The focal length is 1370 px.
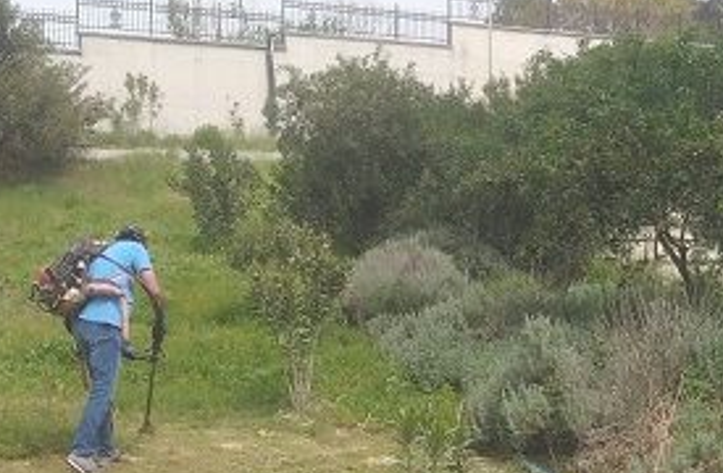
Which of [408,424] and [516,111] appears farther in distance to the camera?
[516,111]

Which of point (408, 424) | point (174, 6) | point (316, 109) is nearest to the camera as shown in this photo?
point (408, 424)

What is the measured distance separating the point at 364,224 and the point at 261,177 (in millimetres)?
3761

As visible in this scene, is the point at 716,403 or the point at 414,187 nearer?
the point at 716,403

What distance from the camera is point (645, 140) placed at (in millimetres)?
10636

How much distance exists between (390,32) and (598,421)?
22985 millimetres

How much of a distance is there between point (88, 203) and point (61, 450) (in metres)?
12.7

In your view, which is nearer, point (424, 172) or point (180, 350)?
point (180, 350)

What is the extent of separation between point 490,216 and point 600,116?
3534 mm

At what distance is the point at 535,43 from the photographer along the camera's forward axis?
31.9 m

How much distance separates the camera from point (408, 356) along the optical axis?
35.6 ft

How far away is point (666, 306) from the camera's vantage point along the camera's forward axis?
976 cm

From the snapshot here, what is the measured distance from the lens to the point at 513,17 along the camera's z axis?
40115mm

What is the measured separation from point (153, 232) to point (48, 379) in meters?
8.51

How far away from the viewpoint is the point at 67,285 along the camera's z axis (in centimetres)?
776

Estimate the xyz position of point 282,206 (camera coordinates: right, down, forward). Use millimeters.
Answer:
(-939, -356, 16213)

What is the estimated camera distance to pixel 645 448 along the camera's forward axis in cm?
610

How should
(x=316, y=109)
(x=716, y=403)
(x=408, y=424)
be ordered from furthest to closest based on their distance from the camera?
(x=316, y=109), (x=716, y=403), (x=408, y=424)

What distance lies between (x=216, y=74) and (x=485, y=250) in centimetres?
1423

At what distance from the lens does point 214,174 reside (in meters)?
17.7

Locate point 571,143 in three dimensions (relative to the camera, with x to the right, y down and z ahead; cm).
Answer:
(165, -73, 1090)

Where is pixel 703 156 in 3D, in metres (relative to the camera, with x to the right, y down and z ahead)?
(2.53, -0.59, 10.32)

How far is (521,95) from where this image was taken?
14.2 m
